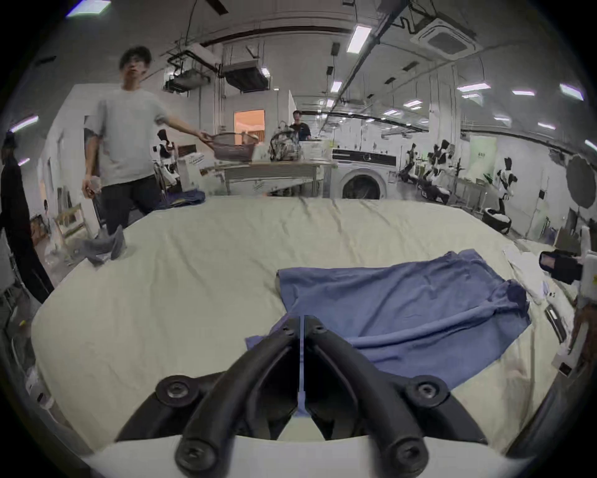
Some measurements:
the spot at (155,285) z distance from camera (mm):
301
the spot at (424,333) z distance from camera (mm):
222
the spot at (168,209) z distance from camera (mm):
722
the spot at (171,171) z distance from camera (mm):
2793
the spot at (192,228) z distance from camera (mm):
545
the spot at (279,98) z distance from camera (mm):
4717
